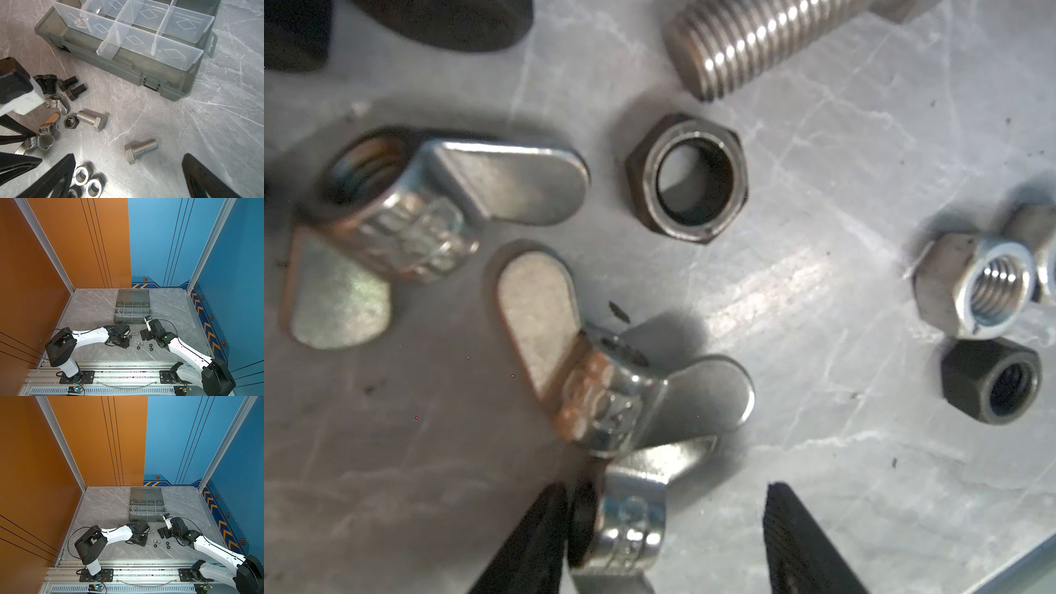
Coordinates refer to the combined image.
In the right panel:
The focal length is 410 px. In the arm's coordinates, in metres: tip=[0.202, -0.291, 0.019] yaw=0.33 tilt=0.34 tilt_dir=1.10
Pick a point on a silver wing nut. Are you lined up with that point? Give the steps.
Silver wing nut: pixel (627, 533)
Spot straight below the gripper: (664, 511)
Offset right in the image ≈ -0.009 m
Offset up in the image ≈ 0.004 m
Image right, in the arm's axes = (cos(yaw), sin(yaw)) = (cos(0.33), sin(0.33)) = (0.946, 0.324)
Image up, in the arm's axes = (-sin(yaw), cos(yaw)) = (-0.324, 0.946)
Move = offset right × image right + offset up × image up = -0.009 × (0.946, 0.324) + 0.004 × (-0.324, 0.946) = (-0.010, 0.001) m
Goal = tip + move = (0.202, -0.291) + (-0.010, 0.001) = (0.192, -0.290) m
Length of the move = √((-0.010)² + 0.001²) = 0.010 m
Lined up (within 0.02 m)? 0.010 < 0.02, so yes
